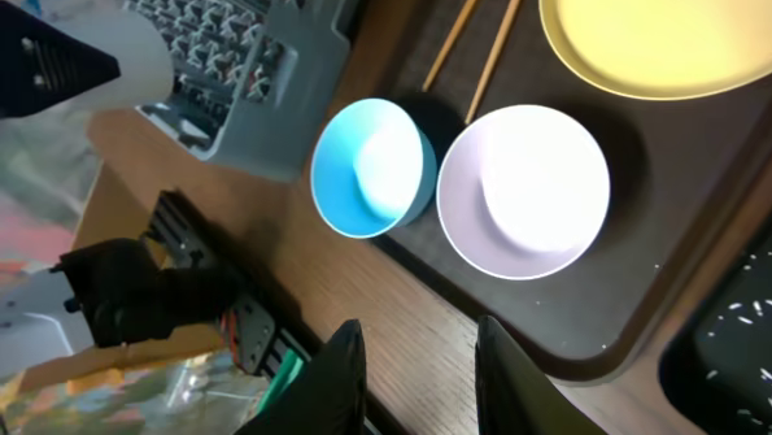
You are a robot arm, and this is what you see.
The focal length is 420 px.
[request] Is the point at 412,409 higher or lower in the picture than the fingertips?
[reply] The point at 412,409 is lower in the picture.
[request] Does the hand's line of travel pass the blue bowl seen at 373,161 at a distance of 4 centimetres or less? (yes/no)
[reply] No
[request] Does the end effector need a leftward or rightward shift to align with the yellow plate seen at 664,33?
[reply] Confirmed: right.
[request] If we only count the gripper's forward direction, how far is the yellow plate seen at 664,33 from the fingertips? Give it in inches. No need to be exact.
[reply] About 9 inches, forward only.
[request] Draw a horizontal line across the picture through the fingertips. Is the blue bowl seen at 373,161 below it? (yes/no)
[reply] No.
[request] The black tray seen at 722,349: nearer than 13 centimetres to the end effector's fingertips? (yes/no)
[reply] No
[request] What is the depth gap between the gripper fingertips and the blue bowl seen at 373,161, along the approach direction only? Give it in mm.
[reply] Around 314 millimetres to go.
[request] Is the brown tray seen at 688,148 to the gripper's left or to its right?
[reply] That's right.
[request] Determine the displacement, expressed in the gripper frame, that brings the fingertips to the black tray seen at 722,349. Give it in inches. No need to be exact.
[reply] The gripper should go 7 inches to the right, 5 inches down and 5 inches forward.
